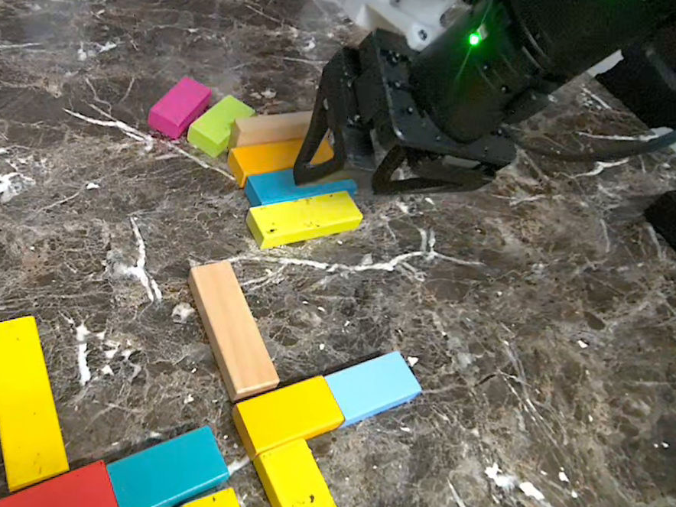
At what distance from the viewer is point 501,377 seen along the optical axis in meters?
0.393

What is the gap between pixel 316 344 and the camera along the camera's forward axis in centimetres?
34.9

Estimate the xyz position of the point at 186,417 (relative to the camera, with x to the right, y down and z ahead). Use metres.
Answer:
(-0.088, 0.090, 0.283)

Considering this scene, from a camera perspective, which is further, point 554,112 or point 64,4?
point 554,112

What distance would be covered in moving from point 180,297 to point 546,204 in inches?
14.49

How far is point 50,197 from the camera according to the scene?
338 millimetres

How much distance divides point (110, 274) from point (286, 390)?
137mm

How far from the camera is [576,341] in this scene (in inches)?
17.58

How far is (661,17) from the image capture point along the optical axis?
0.874 feet

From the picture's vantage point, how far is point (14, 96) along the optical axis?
15.13 inches

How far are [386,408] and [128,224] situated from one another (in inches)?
8.36

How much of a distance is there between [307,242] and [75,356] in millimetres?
193

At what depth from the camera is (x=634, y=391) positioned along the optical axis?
0.435 meters

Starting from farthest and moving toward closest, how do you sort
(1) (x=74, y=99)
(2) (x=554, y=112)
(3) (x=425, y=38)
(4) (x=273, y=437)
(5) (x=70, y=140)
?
1. (2) (x=554, y=112)
2. (1) (x=74, y=99)
3. (5) (x=70, y=140)
4. (3) (x=425, y=38)
5. (4) (x=273, y=437)

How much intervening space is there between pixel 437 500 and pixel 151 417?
17.4 cm

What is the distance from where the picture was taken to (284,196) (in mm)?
407

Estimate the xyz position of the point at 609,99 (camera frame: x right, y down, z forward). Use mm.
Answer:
(307, -167, 734)

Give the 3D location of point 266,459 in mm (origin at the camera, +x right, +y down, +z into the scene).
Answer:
(-40, 107, 274)

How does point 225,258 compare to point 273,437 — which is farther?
point 225,258

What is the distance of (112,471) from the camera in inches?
9.25

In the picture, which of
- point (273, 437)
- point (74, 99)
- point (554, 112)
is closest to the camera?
point (273, 437)

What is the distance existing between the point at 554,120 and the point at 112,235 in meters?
0.512

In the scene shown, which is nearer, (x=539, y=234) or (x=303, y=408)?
(x=303, y=408)
